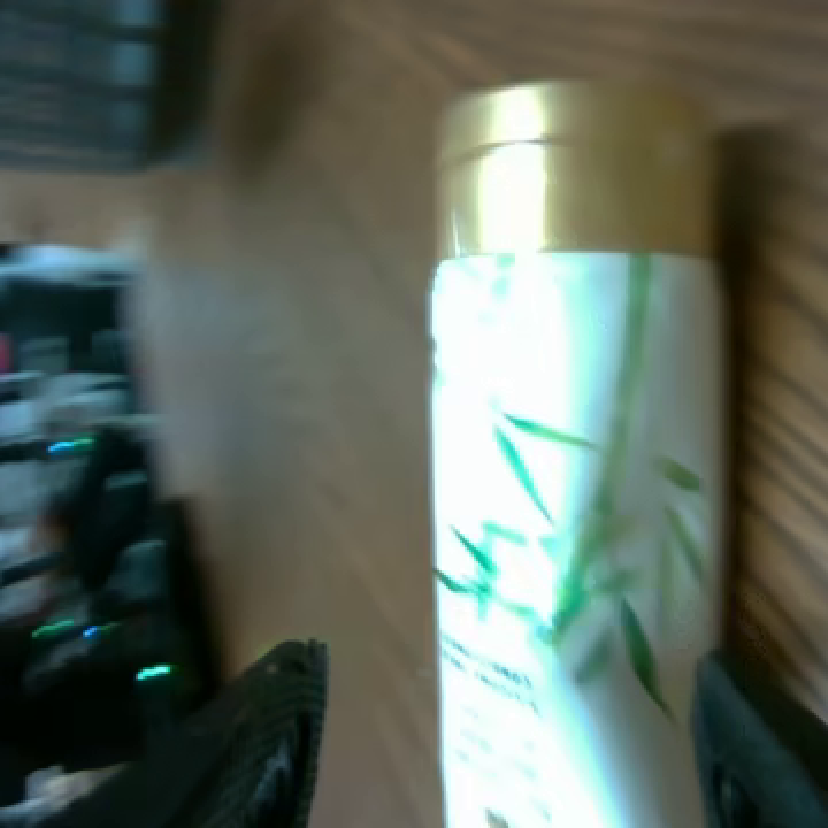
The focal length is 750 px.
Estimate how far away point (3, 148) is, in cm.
47.3
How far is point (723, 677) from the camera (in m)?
0.083
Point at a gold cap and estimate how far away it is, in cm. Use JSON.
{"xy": [573, 157], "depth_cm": 11.1}
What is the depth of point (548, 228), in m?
0.111
